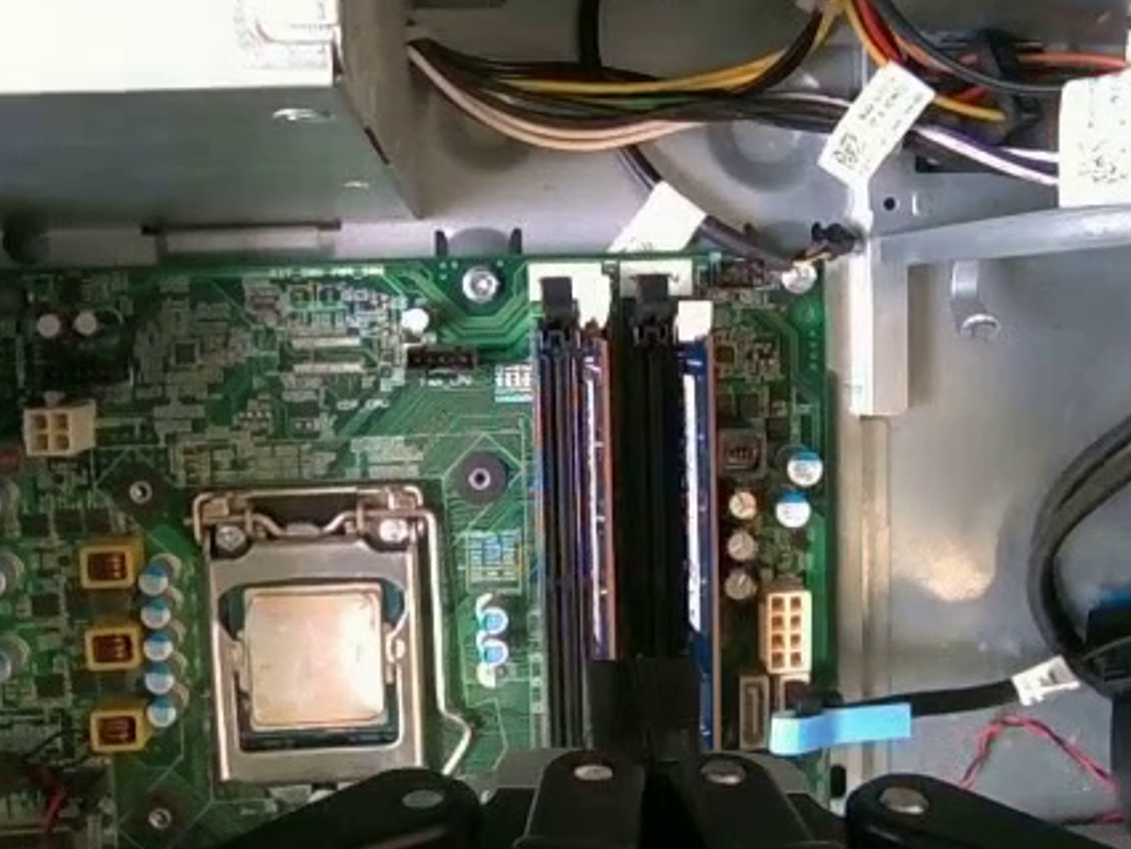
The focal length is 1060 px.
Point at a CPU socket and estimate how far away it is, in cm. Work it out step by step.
Position in the image: (323, 576)
Edges: (210, 639), (420, 631)
Size in the image = √((420 − 210)² + (639 − 631)²) = 210 px
True size ≈ 4.6 cm
Depth = focal length × true size / size in the image = 1060 × 4.6 / 210 = 23.2 cm
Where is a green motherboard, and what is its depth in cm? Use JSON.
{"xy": [9, 477], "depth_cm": 23.0}
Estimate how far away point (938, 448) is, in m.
0.265
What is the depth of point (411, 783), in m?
0.107
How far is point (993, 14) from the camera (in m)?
0.219
